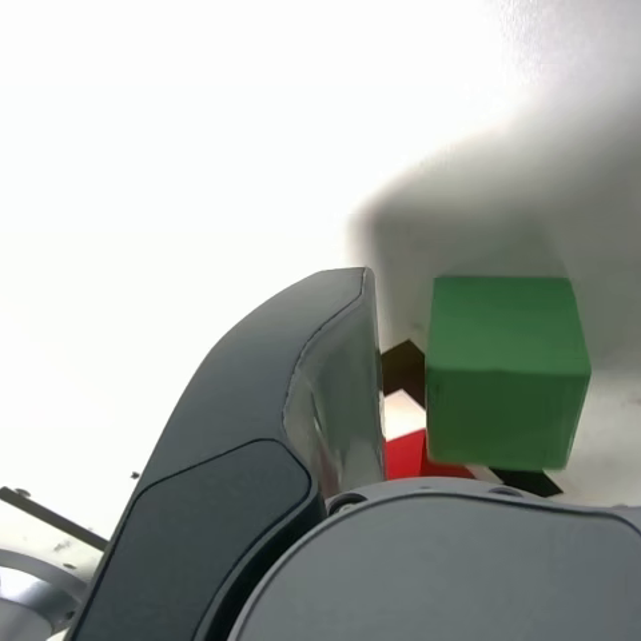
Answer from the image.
| grip width for the green cube located at <509, 367> (m) | 0.038 |
| nearest to cam (the black strip located at <11, 497>|the green cube located at <509, 367>) | green cube |
| real length of the green cube located at <509, 367> (m) | 0.055 |
